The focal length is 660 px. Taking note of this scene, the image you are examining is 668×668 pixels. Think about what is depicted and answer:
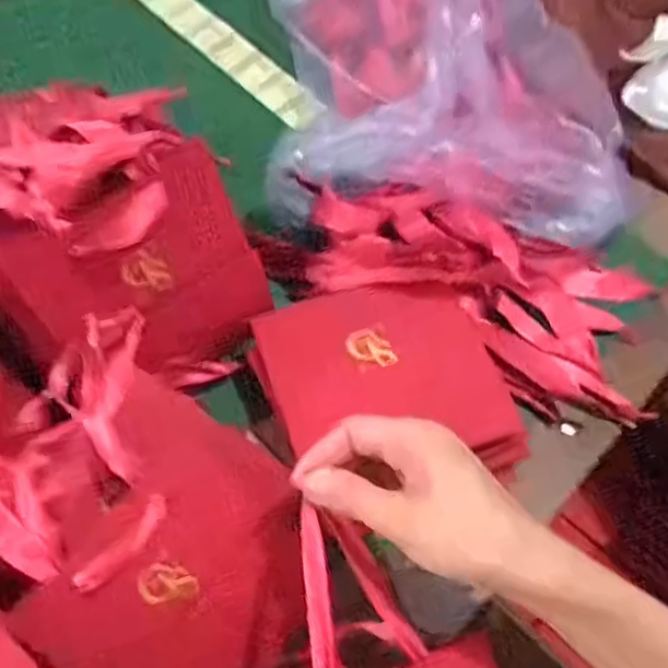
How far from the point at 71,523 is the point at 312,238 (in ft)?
0.89

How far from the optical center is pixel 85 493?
35.4 centimetres

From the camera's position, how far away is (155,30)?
65.8 cm

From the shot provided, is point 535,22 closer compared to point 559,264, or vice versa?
point 559,264

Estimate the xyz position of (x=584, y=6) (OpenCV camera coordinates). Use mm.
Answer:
(244, -314, 743)

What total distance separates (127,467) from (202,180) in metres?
0.18

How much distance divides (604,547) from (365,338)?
0.40 metres

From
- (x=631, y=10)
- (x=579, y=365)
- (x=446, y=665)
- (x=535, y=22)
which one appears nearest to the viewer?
(x=446, y=665)

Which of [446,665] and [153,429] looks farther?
[153,429]

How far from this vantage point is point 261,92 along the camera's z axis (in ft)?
1.98

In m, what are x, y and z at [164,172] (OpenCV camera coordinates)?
(-0.102, -0.092, 0.410)

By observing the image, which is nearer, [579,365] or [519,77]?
[579,365]

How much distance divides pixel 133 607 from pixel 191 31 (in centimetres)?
51.7

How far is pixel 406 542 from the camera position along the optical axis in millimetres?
314

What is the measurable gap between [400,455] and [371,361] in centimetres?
12.4

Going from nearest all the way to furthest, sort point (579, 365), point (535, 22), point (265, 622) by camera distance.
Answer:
point (265, 622), point (579, 365), point (535, 22)

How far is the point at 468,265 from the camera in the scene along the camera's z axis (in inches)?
18.76

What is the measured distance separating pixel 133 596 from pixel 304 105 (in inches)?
16.85

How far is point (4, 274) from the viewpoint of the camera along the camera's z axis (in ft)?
1.26

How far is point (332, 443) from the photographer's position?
1.136 ft

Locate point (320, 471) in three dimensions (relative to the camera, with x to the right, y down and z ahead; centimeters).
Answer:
(-0.7, 7.3, 33.8)

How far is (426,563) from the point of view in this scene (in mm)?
310

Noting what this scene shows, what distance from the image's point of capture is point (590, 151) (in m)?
0.49
